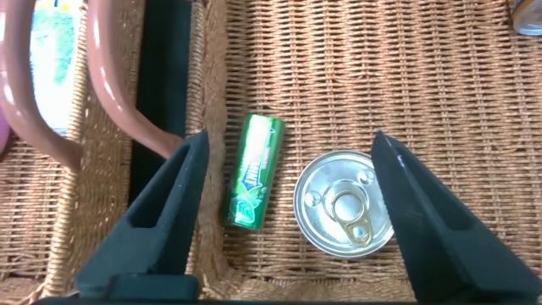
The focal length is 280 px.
- the gum @ x=252, y=172 length estimate: 83 mm.
- range the tin @ x=345, y=202 to the gum @ x=252, y=172: 69 mm.
- the gum @ x=252, y=172 physical width: 29 mm.
- closer: the tin @ x=345, y=202 or the gum @ x=252, y=172: The tin.
